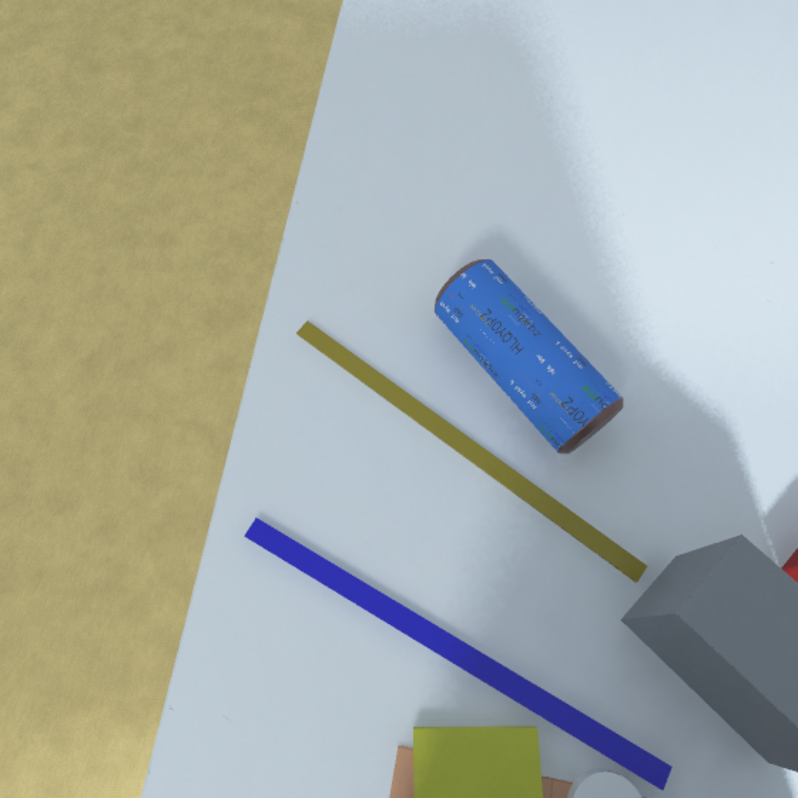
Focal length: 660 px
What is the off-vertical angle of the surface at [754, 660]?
Roughly 90°.
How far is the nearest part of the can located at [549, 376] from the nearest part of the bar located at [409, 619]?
Roughly 0.129 m.
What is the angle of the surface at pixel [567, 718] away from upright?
Roughly 90°.
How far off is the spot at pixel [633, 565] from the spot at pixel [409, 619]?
Roughly 0.143 m.
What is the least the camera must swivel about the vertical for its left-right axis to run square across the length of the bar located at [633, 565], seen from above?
Roughly 51°.
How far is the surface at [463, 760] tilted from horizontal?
Roughly 0°.
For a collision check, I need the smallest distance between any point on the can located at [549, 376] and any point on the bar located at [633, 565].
Roughly 0.026 m.
